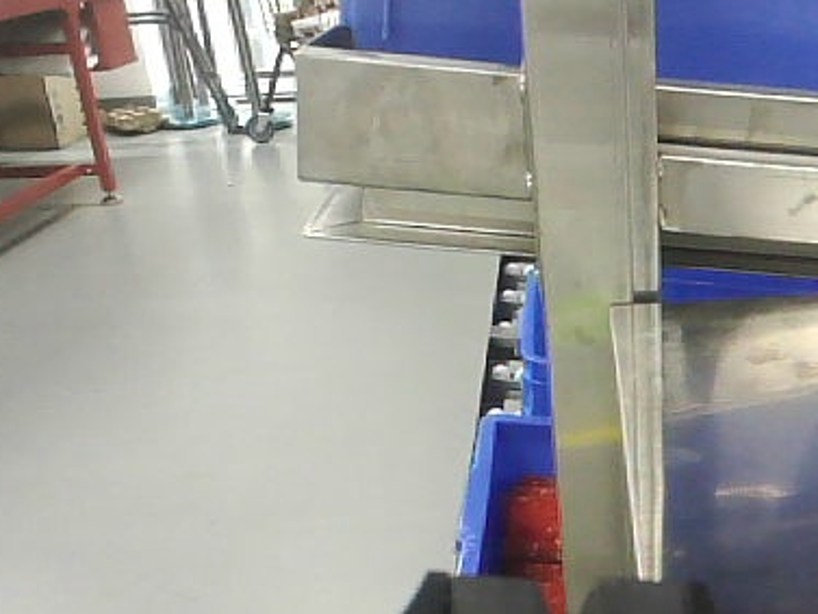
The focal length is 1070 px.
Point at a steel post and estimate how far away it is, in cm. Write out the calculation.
Position in the image: (591, 270)
Edges: (545, 285), (657, 280)
Apparent size = sqrt((657 - 545)**2 + (285 - 280)**2) = 112 px
True size ~ 6.1 cm
Depth = focal length * true size / apparent size = 1070 * 6.1 / 112 = 58.3 cm
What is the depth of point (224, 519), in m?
1.557
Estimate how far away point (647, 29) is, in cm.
52.4
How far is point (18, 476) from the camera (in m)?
1.710
